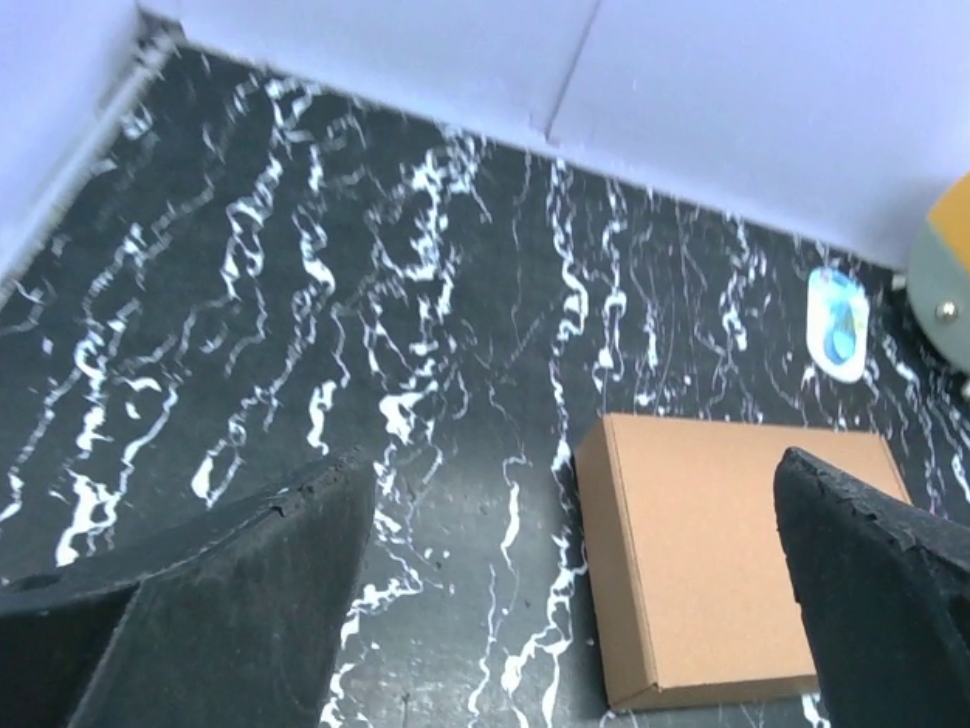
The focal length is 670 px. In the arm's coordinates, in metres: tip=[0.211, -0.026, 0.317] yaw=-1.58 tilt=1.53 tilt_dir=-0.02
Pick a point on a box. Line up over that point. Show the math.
Box: pixel (698, 611)
Going straight down, the gripper lands at: (378, 712)
Offset right in the picture ≈ 0.173 m
Offset up in the picture ≈ 0.060 m
Picture right, in the arm's axes = (cos(yaw), sin(yaw)) = (cos(-1.58), sin(-1.58)) = (-0.009, -1.000)
Picture up, in the arm's axes = (-sin(yaw), cos(yaw)) = (1.000, -0.009)
Move = offset right × picture right + offset up × picture up = 0.173 × (-0.009, -1.000) + 0.060 × (1.000, -0.009) = (0.058, -0.174) m
New position = tip + move = (0.211, -0.026) + (0.058, -0.174) = (0.269, -0.200) m
Distance to move = √(0.058² + (-0.174)²) = 0.183 m
Lined up before the move (within 0.02 m)? 0.183 ≥ 0.02, so no
